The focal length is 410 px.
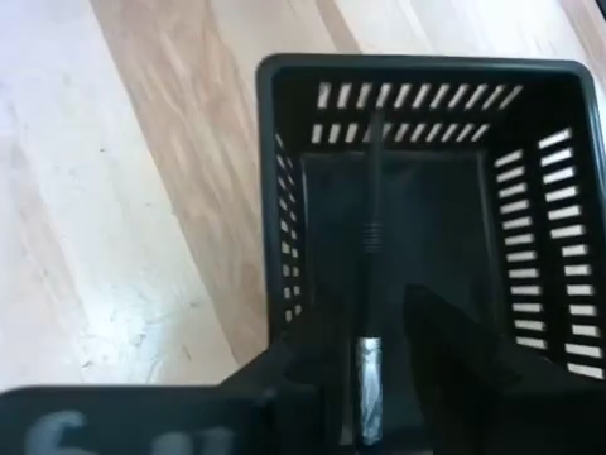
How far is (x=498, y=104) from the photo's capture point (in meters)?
0.144

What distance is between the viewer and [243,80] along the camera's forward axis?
18.0cm

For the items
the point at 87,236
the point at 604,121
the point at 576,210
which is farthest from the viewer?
the point at 604,121

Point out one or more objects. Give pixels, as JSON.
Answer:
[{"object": "thin dark-handled brush", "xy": [371, 273]}]

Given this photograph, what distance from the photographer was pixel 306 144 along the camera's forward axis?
16.5 centimetres

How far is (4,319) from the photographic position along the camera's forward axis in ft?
0.523

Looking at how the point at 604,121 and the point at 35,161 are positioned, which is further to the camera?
the point at 604,121

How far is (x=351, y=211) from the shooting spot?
172 mm

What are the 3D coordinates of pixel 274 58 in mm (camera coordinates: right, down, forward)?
(-8, -50, 124)

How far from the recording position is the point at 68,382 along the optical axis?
158 millimetres

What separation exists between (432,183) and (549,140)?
0.161 feet

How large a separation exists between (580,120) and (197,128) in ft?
0.476

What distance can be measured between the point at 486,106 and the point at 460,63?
0.088 feet

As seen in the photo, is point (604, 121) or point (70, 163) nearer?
point (70, 163)

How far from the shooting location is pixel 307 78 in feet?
0.420

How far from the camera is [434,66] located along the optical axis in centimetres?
12.8

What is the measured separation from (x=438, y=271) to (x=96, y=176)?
144 millimetres

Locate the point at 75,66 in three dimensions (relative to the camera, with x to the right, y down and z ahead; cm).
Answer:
(-9.2, -6.5, 17.5)
